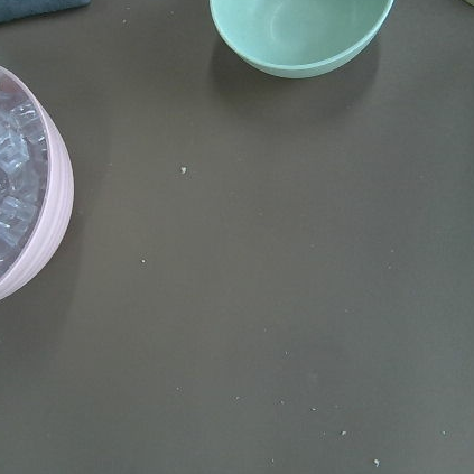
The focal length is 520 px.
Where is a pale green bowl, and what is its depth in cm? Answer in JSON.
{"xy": [297, 5], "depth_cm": 42.0}
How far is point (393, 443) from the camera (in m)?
0.349
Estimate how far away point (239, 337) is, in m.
0.390
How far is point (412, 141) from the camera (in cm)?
38.7
